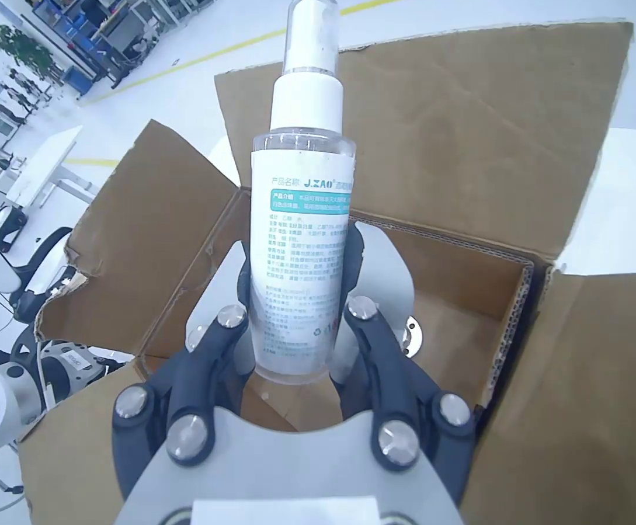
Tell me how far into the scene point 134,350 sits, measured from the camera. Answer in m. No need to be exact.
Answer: Around 0.3 m
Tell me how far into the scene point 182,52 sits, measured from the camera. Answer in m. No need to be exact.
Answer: Around 3.1 m
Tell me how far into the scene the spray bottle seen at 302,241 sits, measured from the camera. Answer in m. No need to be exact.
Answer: Around 0.1 m
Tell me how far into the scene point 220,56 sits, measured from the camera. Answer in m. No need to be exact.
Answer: Around 2.6 m
